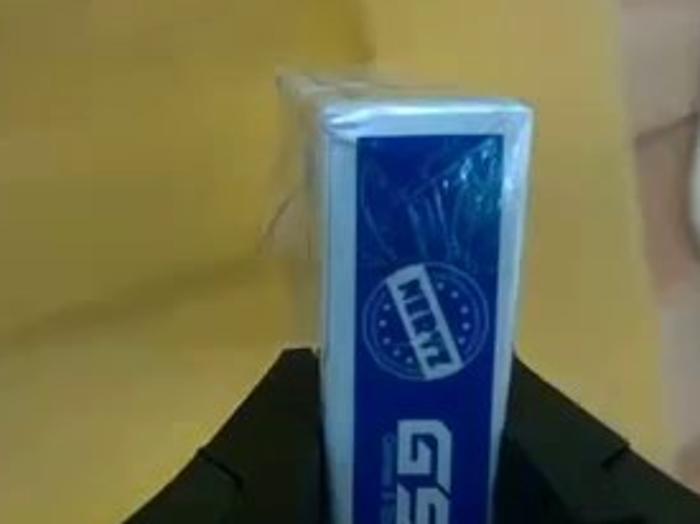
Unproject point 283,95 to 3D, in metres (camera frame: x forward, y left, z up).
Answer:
(0.178, 0.015, 0.036)

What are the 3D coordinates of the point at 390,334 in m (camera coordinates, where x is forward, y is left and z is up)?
(0.071, -0.003, -0.006)

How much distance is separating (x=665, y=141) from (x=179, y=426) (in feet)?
0.516

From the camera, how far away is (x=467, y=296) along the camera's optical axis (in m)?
0.071

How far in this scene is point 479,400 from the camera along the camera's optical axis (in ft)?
0.240

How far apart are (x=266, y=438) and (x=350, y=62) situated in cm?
13.0

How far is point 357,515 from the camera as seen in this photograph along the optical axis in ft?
0.245

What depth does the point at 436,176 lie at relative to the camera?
6.8cm

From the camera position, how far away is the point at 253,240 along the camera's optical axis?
0.184 meters

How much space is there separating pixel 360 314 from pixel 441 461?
0.61 inches

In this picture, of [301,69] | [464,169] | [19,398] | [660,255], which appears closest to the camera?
[464,169]

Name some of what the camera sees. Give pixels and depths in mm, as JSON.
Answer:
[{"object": "flat blue tile", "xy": [423, 255], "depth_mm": 69}]

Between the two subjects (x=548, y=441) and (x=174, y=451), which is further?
(x=174, y=451)

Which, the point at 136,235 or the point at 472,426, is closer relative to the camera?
the point at 472,426

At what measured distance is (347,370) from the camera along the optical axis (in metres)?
0.072

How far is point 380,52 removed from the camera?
195 millimetres

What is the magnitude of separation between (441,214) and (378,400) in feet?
0.056

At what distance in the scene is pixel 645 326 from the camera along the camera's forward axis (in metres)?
0.243
